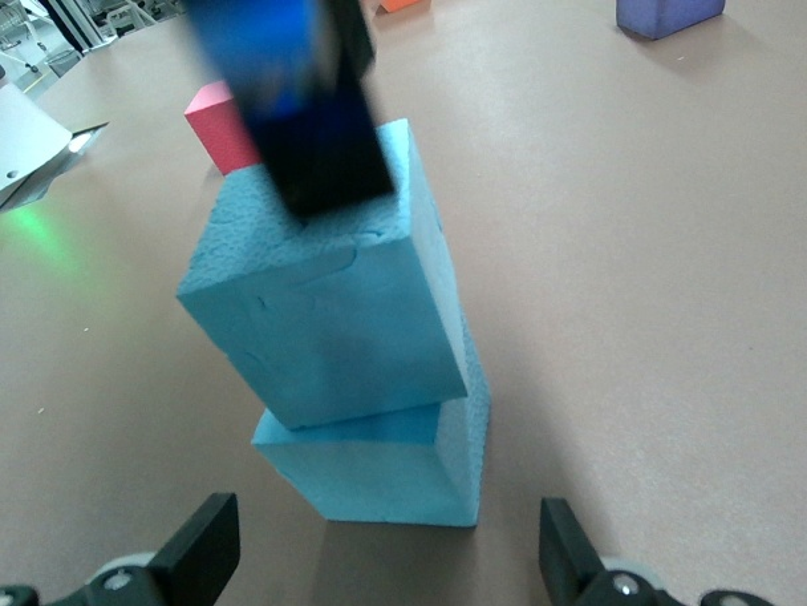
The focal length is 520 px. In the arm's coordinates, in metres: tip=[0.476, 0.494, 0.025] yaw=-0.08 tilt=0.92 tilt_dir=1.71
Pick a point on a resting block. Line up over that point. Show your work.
Resting block: pixel (408, 465)
Where the gripper would land: (424, 546)
Error right in the image ≈ 0.011 m, ignoring height (the point only appears left of the landing spot because of the viewpoint)
Error up in the image ≈ 0.004 m
Image right, in the arm's axes = (cos(yaw), sin(yaw)) = (cos(-0.08), sin(-0.08)) = (0.997, -0.080)
Image up, in the arm's axes = (-sin(yaw), cos(yaw)) = (0.080, 0.997)
Move = error right × image right + error up × image up = 0.011 × (0.997, -0.080) + 0.004 × (0.080, 0.997) = (0.011, 0.003) m
Target = tip + move = (0.476, 0.494) + (0.011, 0.003) = (0.487, 0.497) m
Distance to move = √(0.011² + 0.003²) = 0.011 m
Lined up before the move (within 0.02 m)? 0.011 < 0.02, so yes
